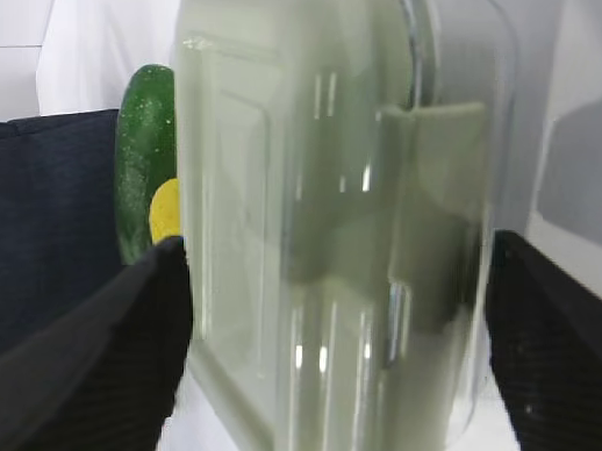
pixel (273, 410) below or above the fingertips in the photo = below
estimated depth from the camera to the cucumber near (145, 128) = 31.2 centimetres
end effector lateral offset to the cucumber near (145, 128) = left 10.0 centimetres
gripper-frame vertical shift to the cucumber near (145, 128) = down 4.5 centimetres
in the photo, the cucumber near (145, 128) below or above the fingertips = above
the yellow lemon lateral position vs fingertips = left 7.7 centimetres
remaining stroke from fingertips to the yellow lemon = 13.8 centimetres
